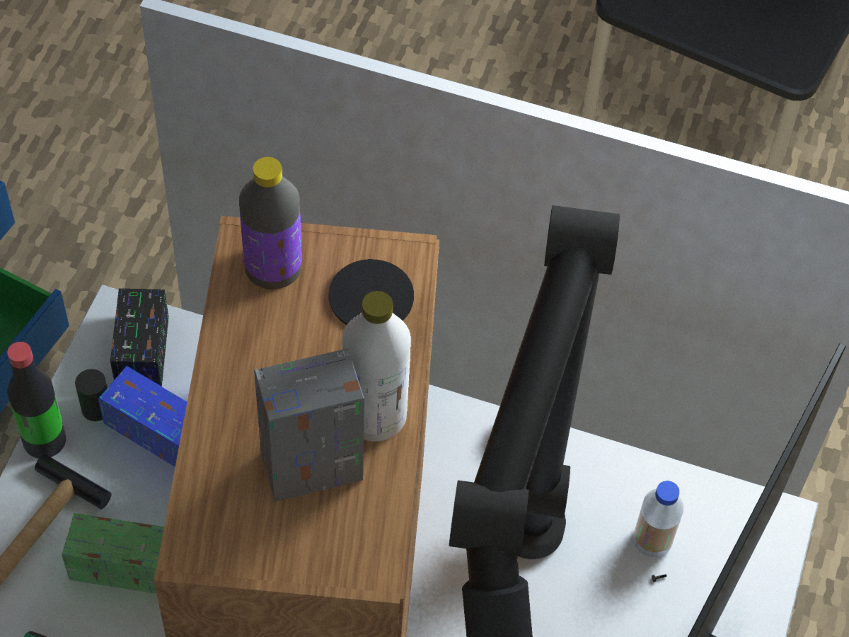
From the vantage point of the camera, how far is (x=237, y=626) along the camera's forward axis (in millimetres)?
1888

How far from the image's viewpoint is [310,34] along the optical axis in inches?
152.70

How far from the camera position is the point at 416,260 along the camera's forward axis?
2.038m

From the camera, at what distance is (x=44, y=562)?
7.909 ft

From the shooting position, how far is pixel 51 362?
133.99 inches

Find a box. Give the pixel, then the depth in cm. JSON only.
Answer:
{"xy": [140, 333], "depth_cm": 252.8}

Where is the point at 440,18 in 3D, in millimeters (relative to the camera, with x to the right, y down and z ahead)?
(35, -651, 3917)

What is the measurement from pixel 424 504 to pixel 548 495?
0.223 metres

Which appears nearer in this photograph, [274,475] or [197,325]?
[274,475]

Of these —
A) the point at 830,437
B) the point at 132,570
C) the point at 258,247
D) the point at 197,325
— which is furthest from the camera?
the point at 830,437

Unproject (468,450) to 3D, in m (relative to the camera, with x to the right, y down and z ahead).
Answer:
(0.061, 0.185, 2.527)

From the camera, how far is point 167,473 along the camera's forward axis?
8.170 feet

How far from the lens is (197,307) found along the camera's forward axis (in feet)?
10.248

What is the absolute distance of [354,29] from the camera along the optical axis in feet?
12.765

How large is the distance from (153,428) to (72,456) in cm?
13.7

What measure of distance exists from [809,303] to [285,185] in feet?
3.154

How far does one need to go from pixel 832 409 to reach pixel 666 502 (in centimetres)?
52.4
